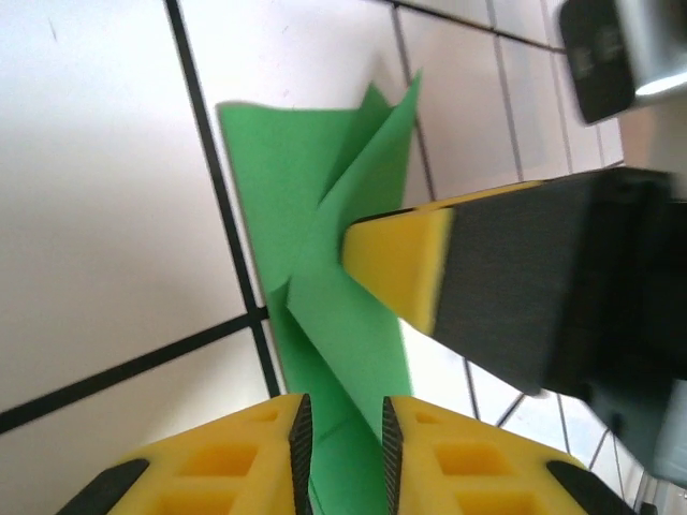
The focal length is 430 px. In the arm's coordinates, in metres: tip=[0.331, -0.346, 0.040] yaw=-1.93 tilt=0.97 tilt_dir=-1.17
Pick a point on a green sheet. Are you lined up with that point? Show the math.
Green sheet: pixel (313, 171)
Spot straight below the gripper: (262, 396)
Gap right in the picture: about 0.015 m
Gap up in the picture: about 0.068 m
Picture right, in the arm's axes = (cos(yaw), sin(yaw)) = (cos(-1.93), sin(-1.93)) = (-0.352, -0.936)
Picture up, in the arm's axes = (-sin(yaw), cos(yaw)) = (0.936, -0.352)
Move = gap right * picture right + gap up * picture up = 0.015 * (-0.352, -0.936) + 0.068 * (0.936, -0.352) = (0.058, -0.038) m
Goal = tip + move = (0.331, -0.346) + (0.058, -0.038) = (0.389, -0.384) m
Distance to move = sqrt(0.058^2 + (-0.038)^2) = 0.069 m
Lined up (within 0.02 m)? 0.069 >= 0.02, so no
